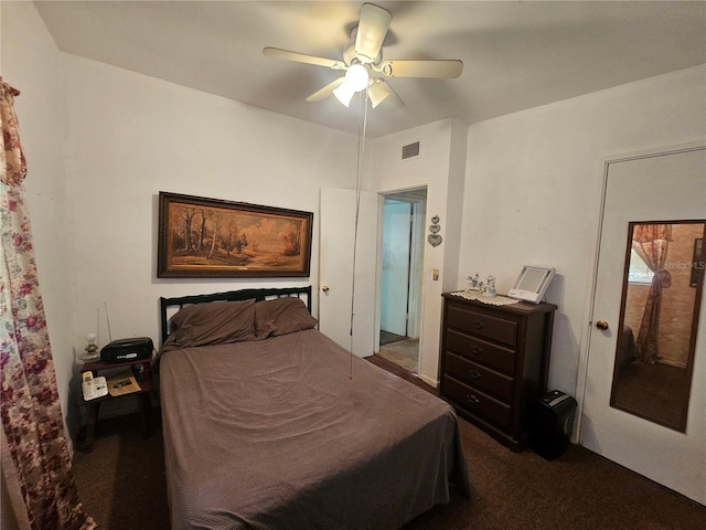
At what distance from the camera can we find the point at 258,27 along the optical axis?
168cm

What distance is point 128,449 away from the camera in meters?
1.97

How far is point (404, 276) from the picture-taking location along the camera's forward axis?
4363mm

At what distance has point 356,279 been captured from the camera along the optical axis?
3.45 meters

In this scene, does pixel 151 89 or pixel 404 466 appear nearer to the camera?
pixel 404 466

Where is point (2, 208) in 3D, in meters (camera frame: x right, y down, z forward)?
(-1.38, -0.22, 1.12)

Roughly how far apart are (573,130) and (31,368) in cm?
366

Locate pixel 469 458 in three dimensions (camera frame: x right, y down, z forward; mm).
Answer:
(830, 1381, 2025)

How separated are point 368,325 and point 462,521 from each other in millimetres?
2200

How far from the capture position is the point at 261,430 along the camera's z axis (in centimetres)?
135

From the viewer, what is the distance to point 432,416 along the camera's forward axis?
1490 mm

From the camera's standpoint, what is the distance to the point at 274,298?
2943 mm

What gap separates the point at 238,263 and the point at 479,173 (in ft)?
8.28

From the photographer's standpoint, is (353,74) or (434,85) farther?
(434,85)

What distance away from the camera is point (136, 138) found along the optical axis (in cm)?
227

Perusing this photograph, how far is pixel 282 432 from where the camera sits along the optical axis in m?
1.34

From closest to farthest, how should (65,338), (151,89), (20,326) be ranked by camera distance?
(20,326) → (65,338) → (151,89)

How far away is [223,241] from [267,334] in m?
0.95

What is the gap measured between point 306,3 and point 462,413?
3.10 meters

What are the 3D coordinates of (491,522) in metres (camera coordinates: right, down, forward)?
(0.75, 1.40, 1.54)

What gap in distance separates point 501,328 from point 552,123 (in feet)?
5.72

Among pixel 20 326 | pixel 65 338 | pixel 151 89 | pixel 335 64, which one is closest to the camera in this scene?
pixel 20 326

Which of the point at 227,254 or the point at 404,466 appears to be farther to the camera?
the point at 227,254
